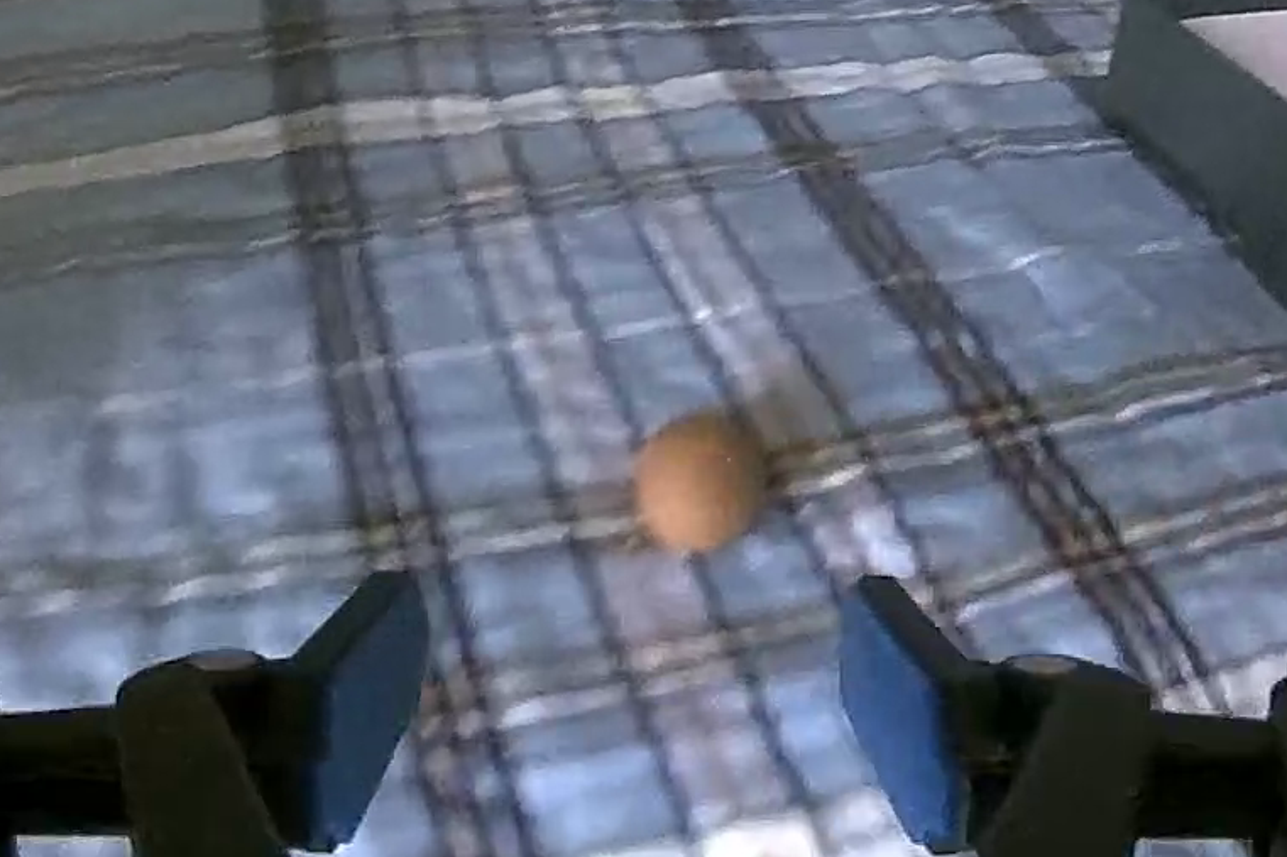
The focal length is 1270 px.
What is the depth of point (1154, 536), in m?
0.238
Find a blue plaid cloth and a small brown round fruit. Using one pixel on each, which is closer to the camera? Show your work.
Blue plaid cloth: pixel (41, 305), depth: about 27.6 cm
Small brown round fruit: pixel (699, 472), depth: about 22.5 cm
Depths: 22.5 < 27.6
Closer: small brown round fruit
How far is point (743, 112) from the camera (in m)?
0.350
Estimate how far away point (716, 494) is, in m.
0.224
